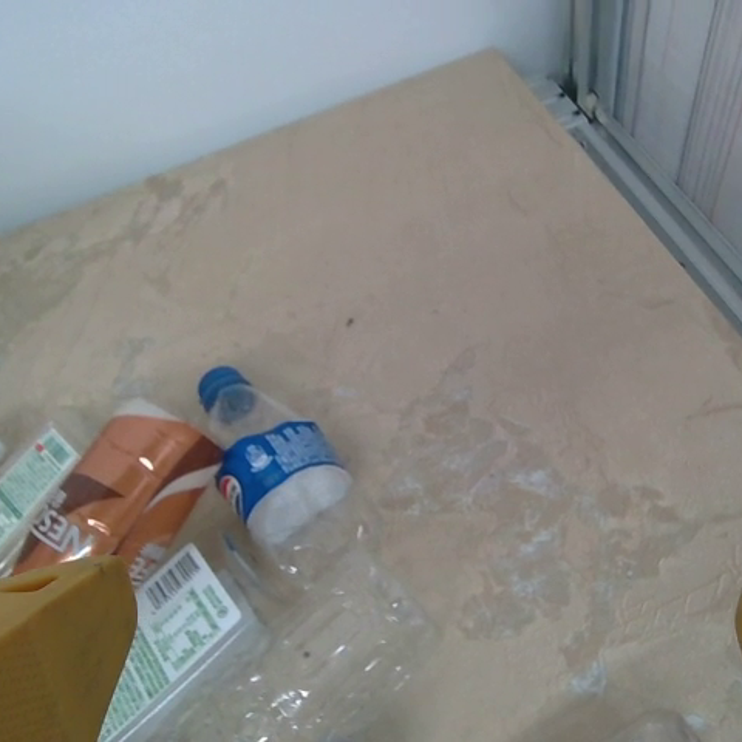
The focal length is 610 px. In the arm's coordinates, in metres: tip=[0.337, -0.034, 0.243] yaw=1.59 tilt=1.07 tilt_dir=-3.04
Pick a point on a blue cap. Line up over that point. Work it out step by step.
Blue cap: pixel (223, 377)
Going straight down, the gripper lands at: (517, 715)
Offset right in the image ~ -0.165 m
Offset up in the image ~ 0.181 m
Image right, in the arm's axes = (cos(yaw), sin(yaw)) = (cos(1.59), sin(1.59)) = (-0.019, 1.000)
Image up, in the arm's axes = (-sin(yaw), cos(yaw)) = (-1.000, -0.019)
Move = offset right * image right + offset up * image up = -0.165 * (-0.019, 1.000) + 0.181 * (-1.000, -0.019) = (-0.178, -0.168) m
New position = tip + move = (0.337, -0.034) + (-0.178, -0.168) = (0.159, -0.202) m
Length of the move = sqrt((-0.178)**2 + (-0.168)**2) = 0.245 m
Lined up to begin with (within 0.02 m)? 0.245 >= 0.02, so no
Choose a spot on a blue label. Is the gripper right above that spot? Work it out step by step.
Blue label: pixel (260, 462)
Going straight down, the gripper lands at: (517, 715)
Offset right in the image ~ -0.123 m
Offset up in the image ~ 0.114 m
Image right, in the arm's axes = (cos(yaw), sin(yaw)) = (cos(1.59), sin(1.59)) = (-0.019, 1.000)
Image up, in the arm's axes = (-sin(yaw), cos(yaw)) = (-1.000, -0.019)
Move = offset right * image right + offset up * image up = -0.123 * (-0.019, 1.000) + 0.114 * (-1.000, -0.019) = (-0.112, -0.125) m
New position = tip + move = (0.337, -0.034) + (-0.112, -0.125) = (0.225, -0.159) m
Length of the move = sqrt((-0.112)**2 + (-0.125)**2) = 0.168 m
Lined up (within 0.02 m)? 0.168 >= 0.02, so no
